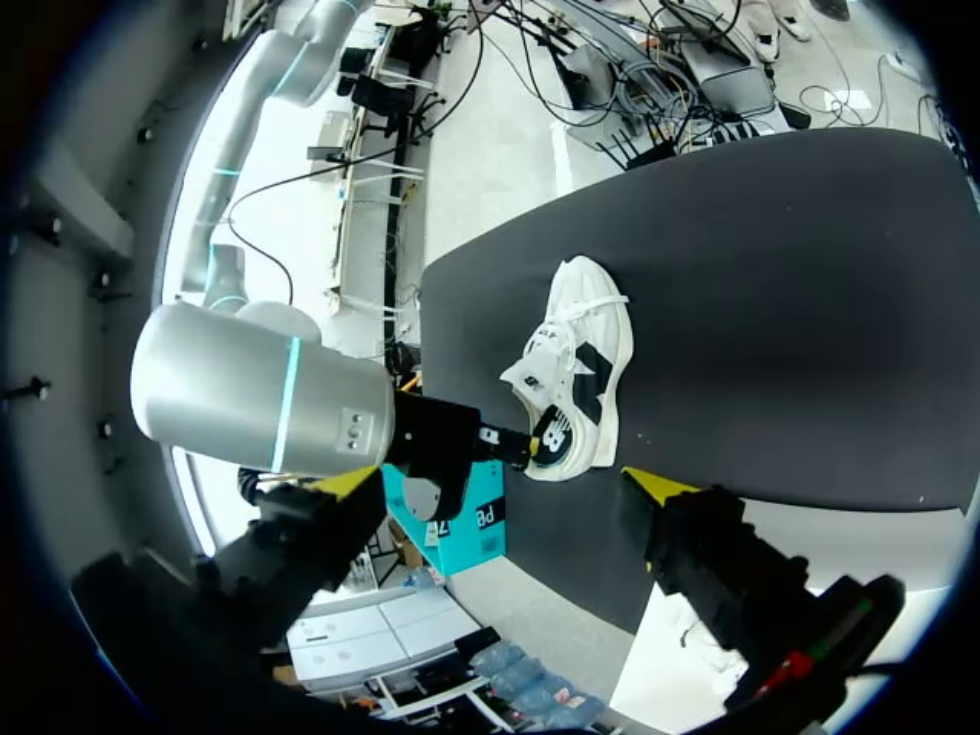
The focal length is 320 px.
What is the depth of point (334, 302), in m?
2.526
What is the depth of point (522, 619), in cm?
181.2
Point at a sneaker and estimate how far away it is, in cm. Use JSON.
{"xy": [573, 382], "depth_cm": 37.6}
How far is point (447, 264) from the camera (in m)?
0.773
